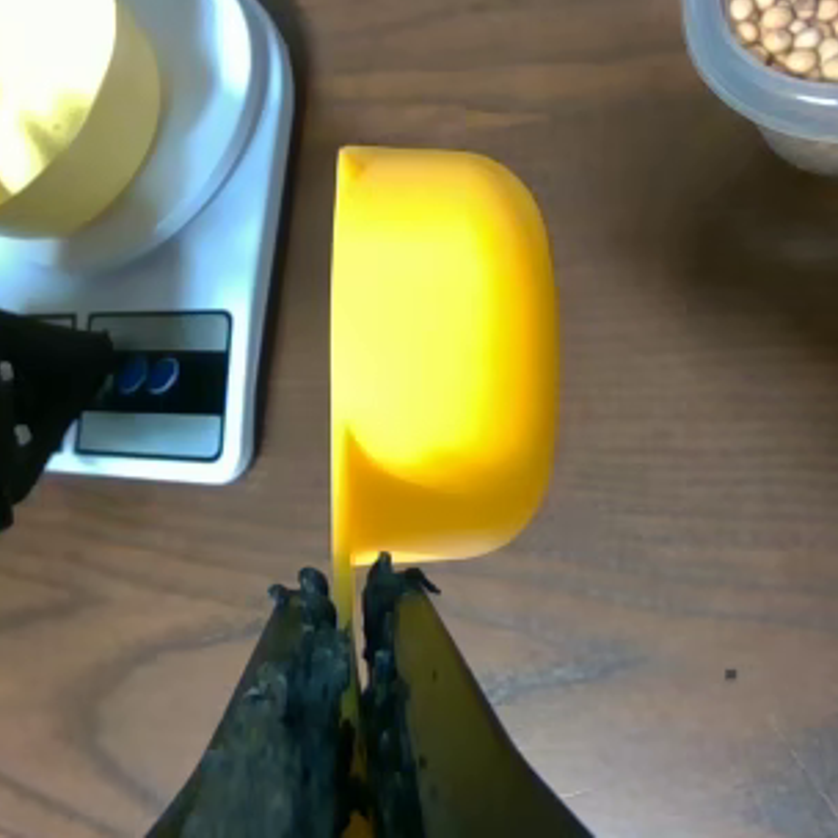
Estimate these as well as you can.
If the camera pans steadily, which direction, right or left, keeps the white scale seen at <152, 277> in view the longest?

left

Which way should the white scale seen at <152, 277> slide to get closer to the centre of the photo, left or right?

right

